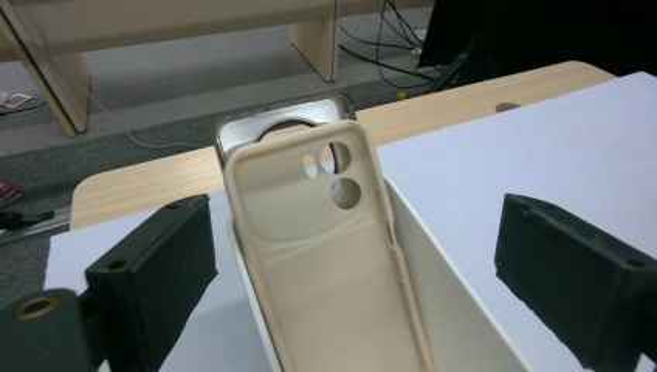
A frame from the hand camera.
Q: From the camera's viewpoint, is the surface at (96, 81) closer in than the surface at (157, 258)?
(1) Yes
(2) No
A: (2) No
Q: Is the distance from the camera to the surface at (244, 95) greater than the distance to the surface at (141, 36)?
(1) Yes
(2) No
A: (1) Yes
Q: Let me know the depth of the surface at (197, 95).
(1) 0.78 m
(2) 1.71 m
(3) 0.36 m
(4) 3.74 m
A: (2) 1.71 m
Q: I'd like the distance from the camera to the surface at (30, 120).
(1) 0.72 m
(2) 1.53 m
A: (2) 1.53 m
